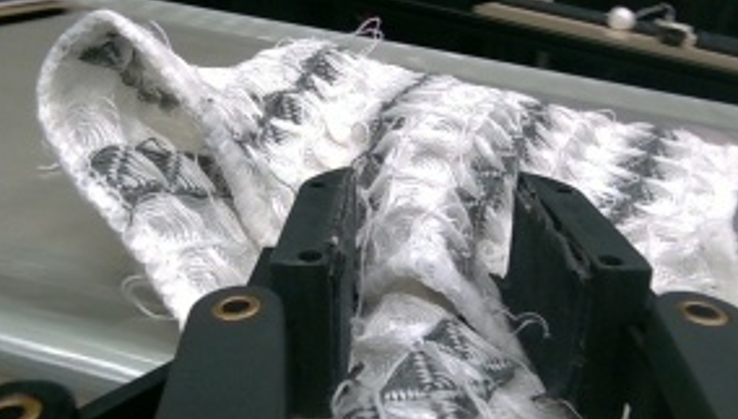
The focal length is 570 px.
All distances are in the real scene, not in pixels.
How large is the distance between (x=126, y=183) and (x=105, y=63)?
44mm

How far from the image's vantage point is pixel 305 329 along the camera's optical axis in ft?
0.25

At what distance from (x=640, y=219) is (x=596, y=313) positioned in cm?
8.6

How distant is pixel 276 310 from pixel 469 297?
0.04 metres

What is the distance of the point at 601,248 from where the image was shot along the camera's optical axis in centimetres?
7.8

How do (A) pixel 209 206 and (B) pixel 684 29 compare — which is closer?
(A) pixel 209 206

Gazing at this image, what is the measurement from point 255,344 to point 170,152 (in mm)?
101

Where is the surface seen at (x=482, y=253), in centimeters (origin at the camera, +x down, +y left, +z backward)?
(0.9, -2.4, -11.6)

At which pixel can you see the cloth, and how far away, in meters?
(424,240), 0.114 meters

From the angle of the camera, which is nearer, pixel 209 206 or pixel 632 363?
pixel 632 363

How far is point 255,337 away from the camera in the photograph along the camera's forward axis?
6.5 centimetres

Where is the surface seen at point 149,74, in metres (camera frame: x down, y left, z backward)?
(-0.037, 0.060, -0.156)

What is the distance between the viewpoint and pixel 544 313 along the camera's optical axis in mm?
89

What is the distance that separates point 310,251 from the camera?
8.0cm

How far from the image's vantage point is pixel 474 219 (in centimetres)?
12.6

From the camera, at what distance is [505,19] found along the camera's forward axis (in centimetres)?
121.2

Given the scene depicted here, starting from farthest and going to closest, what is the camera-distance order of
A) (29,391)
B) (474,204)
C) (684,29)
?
(684,29)
(474,204)
(29,391)

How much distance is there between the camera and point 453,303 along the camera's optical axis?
0.315 feet
